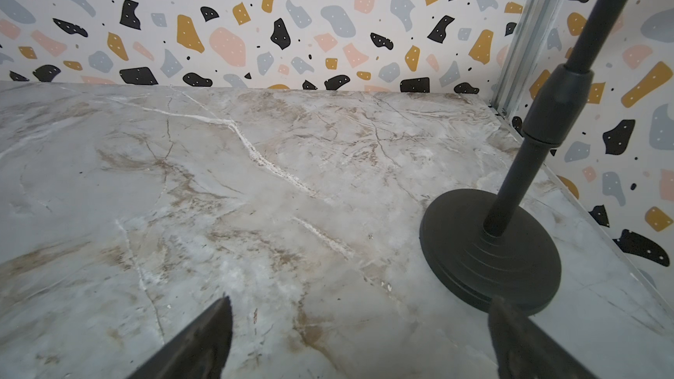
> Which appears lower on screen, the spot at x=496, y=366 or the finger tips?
In the photo, the spot at x=496, y=366 appears lower than the finger tips.
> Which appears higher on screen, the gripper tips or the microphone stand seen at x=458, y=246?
The microphone stand seen at x=458, y=246 is higher in the shot.
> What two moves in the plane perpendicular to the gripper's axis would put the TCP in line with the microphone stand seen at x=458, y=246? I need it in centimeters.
It's 8.2 centimeters to the right and 6.8 centimeters down.
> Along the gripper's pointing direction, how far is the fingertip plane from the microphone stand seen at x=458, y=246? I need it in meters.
About 0.101 meters, forward only.
